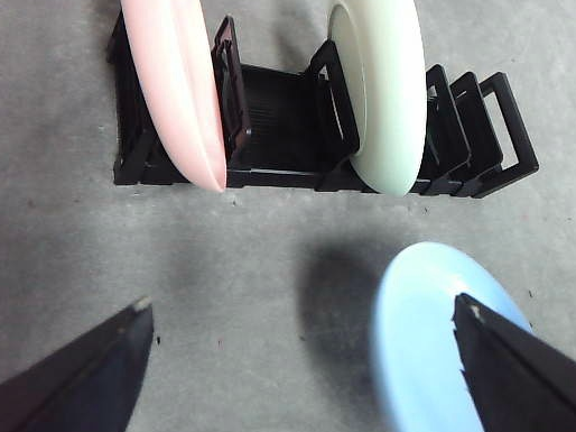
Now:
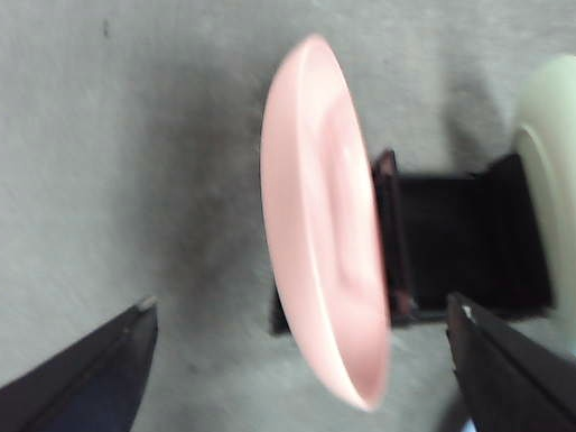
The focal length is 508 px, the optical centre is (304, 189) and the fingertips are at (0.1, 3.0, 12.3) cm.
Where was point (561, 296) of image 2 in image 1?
[362, 130]
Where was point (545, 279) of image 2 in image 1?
[351, 129]
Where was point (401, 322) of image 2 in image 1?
[237, 176]
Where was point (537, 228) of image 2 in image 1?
[346, 92]
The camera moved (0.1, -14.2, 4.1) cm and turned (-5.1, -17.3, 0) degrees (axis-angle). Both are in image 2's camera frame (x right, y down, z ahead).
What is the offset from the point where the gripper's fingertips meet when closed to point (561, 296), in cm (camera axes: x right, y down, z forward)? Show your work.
In image 1: (362, 130)
Lens distortion: small
Corrected for the turn = (362, 130) rotated by (5.1, 17.3, 0) degrees = (531, 76)
Shift in y = 76 − 296 = -220 px
Pixels from centre = 76 − 189 = -113 px
Depth = (focal length × move down − pixels from centre × move ahead) / shift = (508 × (-14.2) − (-113) × 4.1) / (-220) = (-7213.6 − (-463.3)) / (-220) = -6750.3 / (-220) = 30.7 cm
Right of the camera = (x − centre x) × depth / focal length = (561 − 304) × 30.7 / 508 = 15.5 cm
Down from the camera = (y − centre y) × depth / focal length = (296 − 189) × 30.7 / 508 = 6.5 cm
From the fingertips = (right, down, depth) − fingertips = (15.5, 6.5, 30.7) − (0.1, 3.0, 12.3) = (15.4, 3.5, 18.4) cm
Would closing now pinch that exact spot? no
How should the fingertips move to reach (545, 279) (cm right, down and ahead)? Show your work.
In image 1: (351, 129)
Lens distortion: small
Corrected for the turn = (351, 129) rotated by (5.1, 17.3, 0) degrees = (518, 76)
Shift in y = 76 − 279 = -203 px
Pixels from centre = 76 − 189 = -113 px
Depth = (focal length × move down − pixels from centre × move ahead) / shift = (508 × (-14.2) − (-113) × 4.1) / (-203) = (-7213.6 − (-463.3)) / (-203) = -6750.3 / (-203) = 33.3 cm
Right of the camera = (x − centre x) × depth / focal length = (545 − 304) × 33.3 / 508 = 15.8 cm
Down from the camera = (y − centre y) × depth / focal length = (279 − 189) × 33.3 / 508 = 5.9 cm
From the fingertips = (right, down, depth) − fingertips = (15.8, 5.9, 33.3) − (0.1, 3.0, 12.3) = (15.7, 2.9, 21.0) cm
Would closing now pinch that exact spot? no
